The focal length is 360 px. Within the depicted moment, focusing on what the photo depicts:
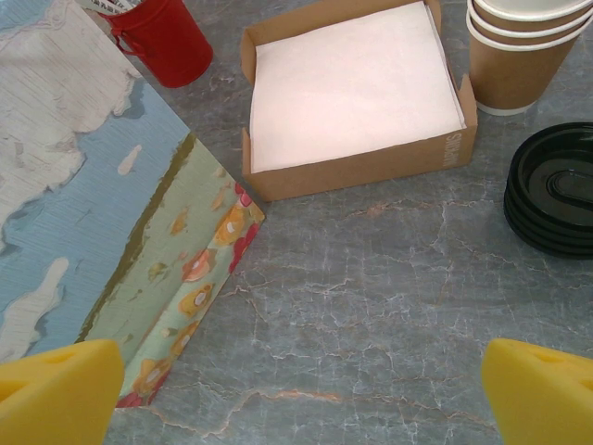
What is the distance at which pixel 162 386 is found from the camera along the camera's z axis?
0.334 metres

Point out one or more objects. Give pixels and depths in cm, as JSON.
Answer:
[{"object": "cardboard box", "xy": [357, 84], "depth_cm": 37.4}, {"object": "red cup", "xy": [161, 37], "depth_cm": 43.7}]

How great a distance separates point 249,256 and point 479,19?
27.9 centimetres

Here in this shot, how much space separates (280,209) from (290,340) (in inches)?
5.12

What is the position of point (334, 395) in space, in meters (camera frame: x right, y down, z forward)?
(0.027, 0.141, 0.290)

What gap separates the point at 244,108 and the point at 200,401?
0.328m

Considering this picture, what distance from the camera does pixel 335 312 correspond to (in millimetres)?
316

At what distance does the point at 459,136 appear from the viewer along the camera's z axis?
297mm

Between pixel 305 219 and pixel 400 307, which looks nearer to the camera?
pixel 400 307

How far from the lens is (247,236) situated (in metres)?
0.360

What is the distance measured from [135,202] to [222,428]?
0.677ft

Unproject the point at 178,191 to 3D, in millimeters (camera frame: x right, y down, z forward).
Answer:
(-86, -20, 255)

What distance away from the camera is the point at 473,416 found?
0.845 feet

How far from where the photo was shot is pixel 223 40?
51.9 cm

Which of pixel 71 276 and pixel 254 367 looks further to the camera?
pixel 254 367

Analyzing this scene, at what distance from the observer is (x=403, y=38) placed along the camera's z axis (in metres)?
0.382

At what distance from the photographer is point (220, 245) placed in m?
0.325

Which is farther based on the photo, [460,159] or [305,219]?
[305,219]
